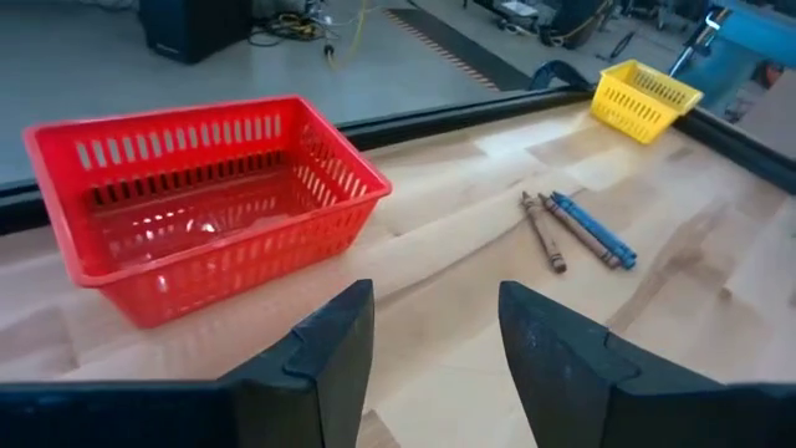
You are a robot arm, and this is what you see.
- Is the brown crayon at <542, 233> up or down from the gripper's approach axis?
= down
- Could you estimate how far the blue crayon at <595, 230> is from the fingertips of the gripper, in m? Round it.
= 0.28
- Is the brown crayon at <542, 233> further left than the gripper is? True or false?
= False
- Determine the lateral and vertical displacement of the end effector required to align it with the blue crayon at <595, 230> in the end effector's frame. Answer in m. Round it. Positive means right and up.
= [0.15, -0.06]
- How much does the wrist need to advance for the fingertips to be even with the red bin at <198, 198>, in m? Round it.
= 0.16
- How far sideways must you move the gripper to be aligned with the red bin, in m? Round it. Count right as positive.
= -0.15
